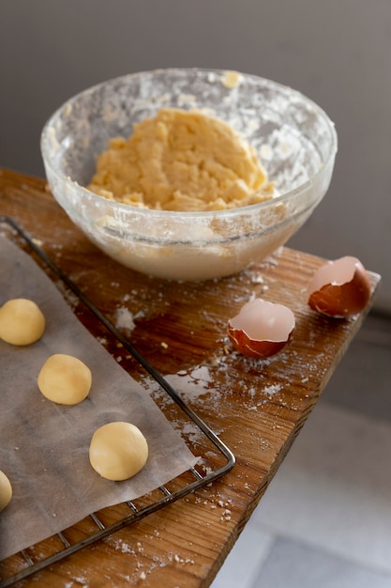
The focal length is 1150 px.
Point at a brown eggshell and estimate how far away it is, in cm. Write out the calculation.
Pixel: (261, 328)
Edge pixels: (230, 340), (293, 316)
Apparent size = √((293 - 230)² + (340 - 316)²) = 67 px
True size ≈ 4.4 cm
Distance from the camera = focal length × true size / apparent size = 1150 × 4.4 / 67 = 75.5 cm
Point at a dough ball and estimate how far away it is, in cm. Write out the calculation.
Pixel: (118, 451)
Edge pixels: (96, 471), (140, 430)
Apparent size = √((140 - 96)² + (471 - 430)²) = 60 px
True size ≈ 3.5 cm
Distance from the camera = focal length × true size / apparent size = 1150 × 3.5 / 60 = 67.1 cm
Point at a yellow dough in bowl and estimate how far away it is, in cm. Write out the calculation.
Pixel: (181, 164)
Edge pixels: (97, 162), (265, 172)
Apparent size = √((265 - 97)² + (172 - 162)²) = 168 px
True size ≈ 12.2 cm
Distance from the camera = focal length × true size / apparent size = 1150 × 12.2 / 168 = 83.5 cm
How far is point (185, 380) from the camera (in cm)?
73.8
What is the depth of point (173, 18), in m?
1.068
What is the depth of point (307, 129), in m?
0.850
